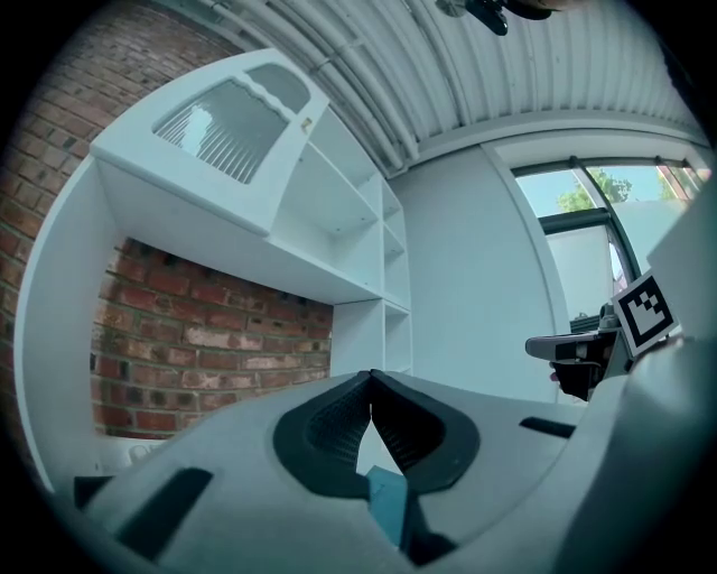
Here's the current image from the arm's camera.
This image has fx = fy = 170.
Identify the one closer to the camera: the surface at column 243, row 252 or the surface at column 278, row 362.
The surface at column 243, row 252.

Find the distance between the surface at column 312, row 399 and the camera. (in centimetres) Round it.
Approximately 7 cm.

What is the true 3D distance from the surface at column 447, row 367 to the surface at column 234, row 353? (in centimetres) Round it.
Approximately 97 cm.

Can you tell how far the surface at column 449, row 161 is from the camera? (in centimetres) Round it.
Approximately 122 cm.

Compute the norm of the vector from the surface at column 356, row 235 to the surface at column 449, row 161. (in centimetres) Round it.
Approximately 133 cm.

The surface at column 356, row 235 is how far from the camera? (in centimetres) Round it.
Approximately 68 cm.

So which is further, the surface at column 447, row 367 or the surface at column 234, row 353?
The surface at column 447, row 367.

